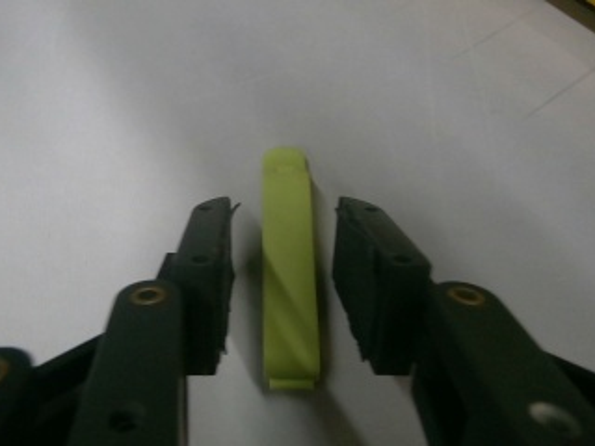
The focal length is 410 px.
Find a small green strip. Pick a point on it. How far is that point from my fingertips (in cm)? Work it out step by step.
Where the fingertips would meet: at (284, 246), depth ≈ 11.2 cm
Small green strip: at (292, 367), depth ≈ 9.3 cm
Forward = object depth - fingertip depth = 9.3 - 11.2 = -1.9 cm
Right of the fingertips ≈ 0.1 cm
Down from the fingertips ≈ 2.7 cm
Total distance = sqrt(forward^2 + right^2 + down^2) = sqrt((-1.9)^2 + 0.1^2 + 2.7^2) = 3.3 cm
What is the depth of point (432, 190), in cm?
11.9
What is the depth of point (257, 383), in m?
0.100
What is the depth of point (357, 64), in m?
0.139
